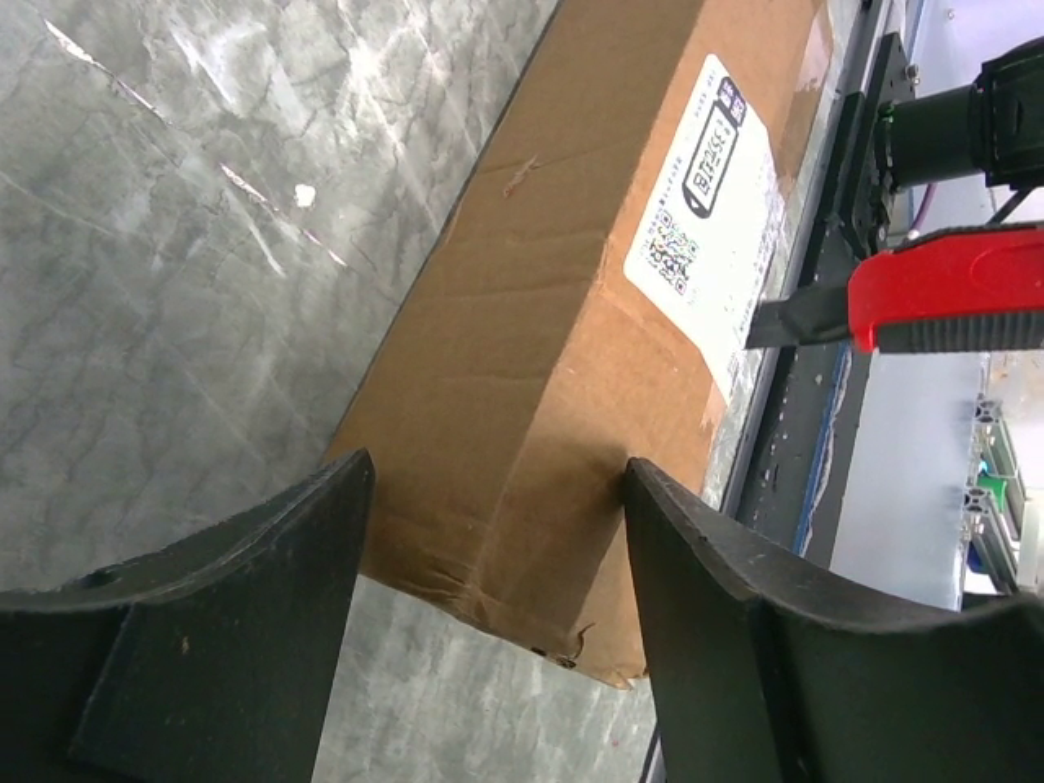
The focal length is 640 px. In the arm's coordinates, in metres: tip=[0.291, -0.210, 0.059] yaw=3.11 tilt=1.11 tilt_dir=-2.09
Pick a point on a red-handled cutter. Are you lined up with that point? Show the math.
Red-handled cutter: at (963, 289)
Spot straight below the gripper: (494, 471)
Error right in the image ≈ 0.090 m
Error up in the image ≈ 0.046 m
Image right, in the arm's axes = (cos(yaw), sin(yaw)) = (cos(3.11), sin(3.11)) = (-1.000, 0.032)
Image up, in the arm's axes = (-sin(yaw), cos(yaw)) = (-0.032, -1.000)
Move = error right × image right + error up × image up = 0.090 × (-1.000, 0.032) + 0.046 × (-0.032, -1.000) = (-0.091, -0.043) m
New position = tip + move = (0.291, -0.210) + (-0.091, -0.043) = (0.200, -0.253) m
Length of the move = √((-0.091)² + (-0.043)²) = 0.101 m
Lined up (within 0.02 m)? 0.101 ≥ 0.02, so no
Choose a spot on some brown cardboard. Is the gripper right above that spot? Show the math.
Brown cardboard: at (527, 371)
Spot straight below the gripper: (494, 471)
Error right in the image ≈ -0.001 m
Error up in the image ≈ 0.022 m
Image right, in the arm's axes = (cos(yaw), sin(yaw)) = (cos(3.11), sin(3.11)) = (-1.000, 0.032)
Image up, in the arm's axes = (-sin(yaw), cos(yaw)) = (-0.032, -1.000)
Move = error right × image right + error up × image up = -0.001 × (-1.000, 0.032) + 0.022 × (-0.032, -1.000) = (0.000, -0.022) m
New position = tip + move = (0.291, -0.210) + (0.000, -0.022) = (0.291, -0.232) m
Length of the move = √(0.000² + (-0.022)²) = 0.022 m
Lined up (within 0.02 m)? 0.022 ≥ 0.02, so no
